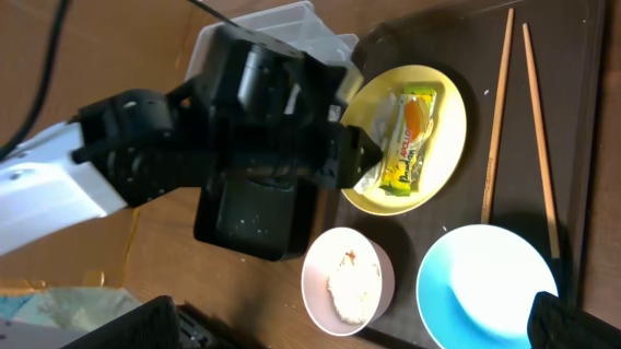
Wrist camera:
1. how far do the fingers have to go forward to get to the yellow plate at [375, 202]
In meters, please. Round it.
Around 0.32 meters
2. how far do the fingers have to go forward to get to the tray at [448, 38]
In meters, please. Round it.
Around 0.39 meters
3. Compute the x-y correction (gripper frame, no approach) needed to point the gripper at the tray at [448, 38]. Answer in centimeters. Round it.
Right: 12 centimeters, then up: 7 centimeters
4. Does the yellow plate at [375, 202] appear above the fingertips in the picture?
Yes
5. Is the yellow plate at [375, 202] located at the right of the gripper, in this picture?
Yes
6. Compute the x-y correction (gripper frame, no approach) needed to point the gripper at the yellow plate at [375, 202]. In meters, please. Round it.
Right: 0.03 meters, then down: 0.12 meters
